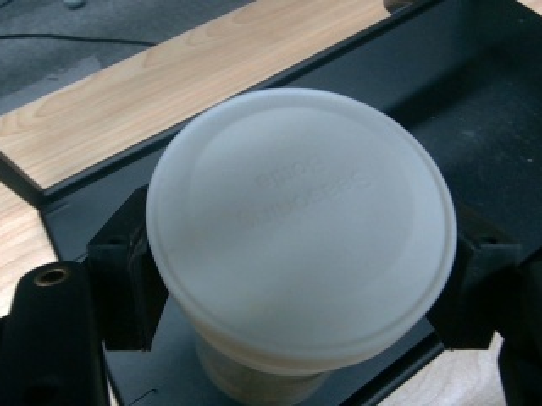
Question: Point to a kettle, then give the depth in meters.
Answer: I'd need a view that shows the kettle, and this one doesn't.

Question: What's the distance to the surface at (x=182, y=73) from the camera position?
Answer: From the look of it, the surface at (x=182, y=73) is 0.319 m from the camera.

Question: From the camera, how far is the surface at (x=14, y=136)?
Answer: Along the camera's viewing axis, the surface at (x=14, y=136) is 0.287 m out.

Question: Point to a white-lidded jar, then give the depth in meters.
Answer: (x=302, y=229), 0.076 m

